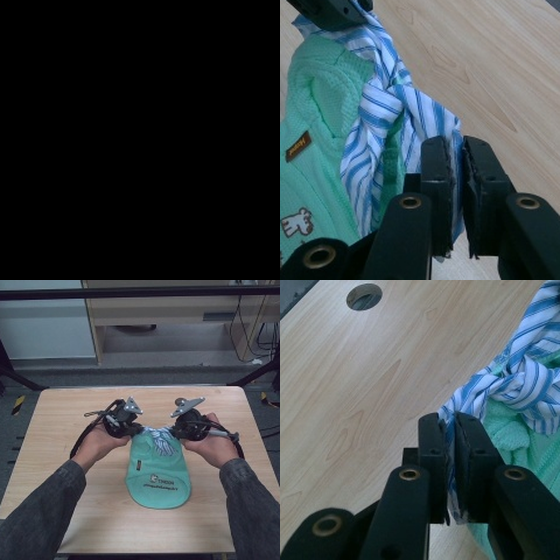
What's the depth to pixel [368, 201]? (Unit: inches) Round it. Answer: 4 in
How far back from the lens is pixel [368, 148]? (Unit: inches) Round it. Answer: 4 in
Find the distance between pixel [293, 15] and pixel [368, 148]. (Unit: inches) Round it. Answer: 11 in
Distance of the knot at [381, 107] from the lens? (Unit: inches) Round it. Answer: 4 in
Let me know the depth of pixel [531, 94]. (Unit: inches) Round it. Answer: 12 in
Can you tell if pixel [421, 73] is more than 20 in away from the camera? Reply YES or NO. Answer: NO
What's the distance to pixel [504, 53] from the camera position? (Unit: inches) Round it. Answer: 12 in
